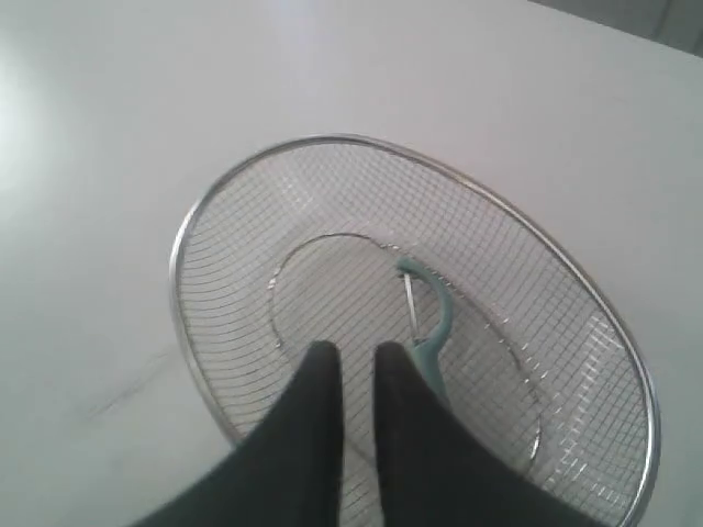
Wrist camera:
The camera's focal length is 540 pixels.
How far does the surface at (457, 296) lie from the point of view of this shot in millimetres? Leave out the unit.
370
How much distance separates the camera from the peeler near (423, 313) in millimetres? Leave out the unit.
370
How far into the scene is the surface at (178, 313), counting from the camera in millimetres? Leave out the unit.
400
Now determine: the surface at (535, 440) or the surface at (271, 37), which is farther from the camera?
surface at (271, 37)
